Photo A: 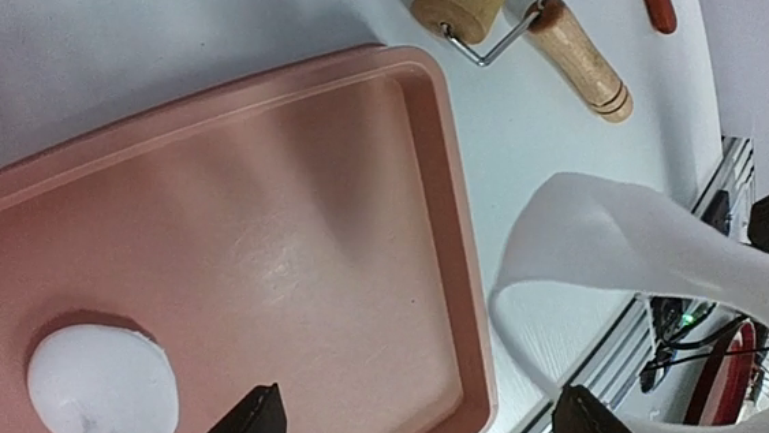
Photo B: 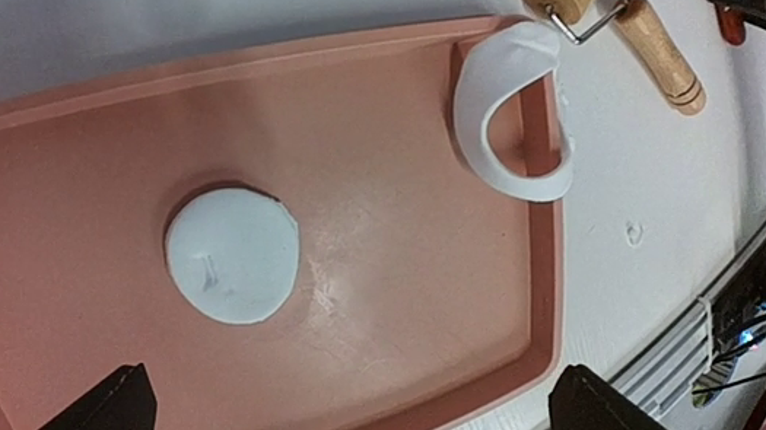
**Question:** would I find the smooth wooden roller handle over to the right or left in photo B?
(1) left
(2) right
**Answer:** 2

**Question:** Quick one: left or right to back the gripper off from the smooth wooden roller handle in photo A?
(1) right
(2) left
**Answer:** 2

